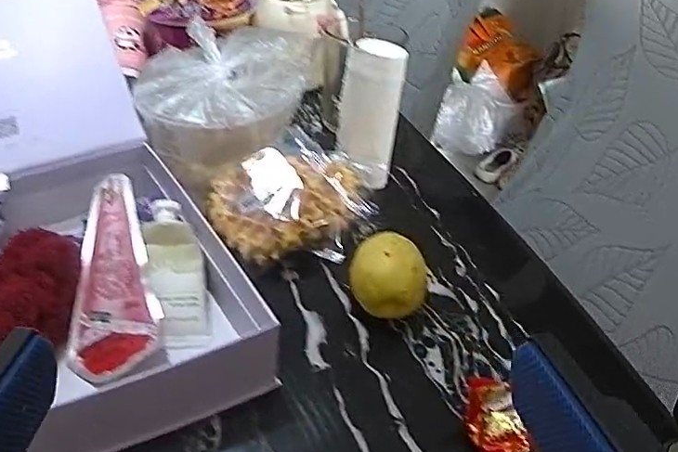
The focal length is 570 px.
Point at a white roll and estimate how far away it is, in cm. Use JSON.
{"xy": [374, 109], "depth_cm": 47.9}
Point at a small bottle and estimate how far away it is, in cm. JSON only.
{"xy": [179, 277], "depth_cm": 37.3}
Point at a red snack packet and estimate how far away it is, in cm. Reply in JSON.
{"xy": [500, 425], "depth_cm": 28.1}
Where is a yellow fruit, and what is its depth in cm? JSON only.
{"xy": [388, 277], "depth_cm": 35.9}
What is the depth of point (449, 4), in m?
0.703
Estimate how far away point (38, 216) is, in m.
0.436
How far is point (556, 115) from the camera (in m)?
0.675
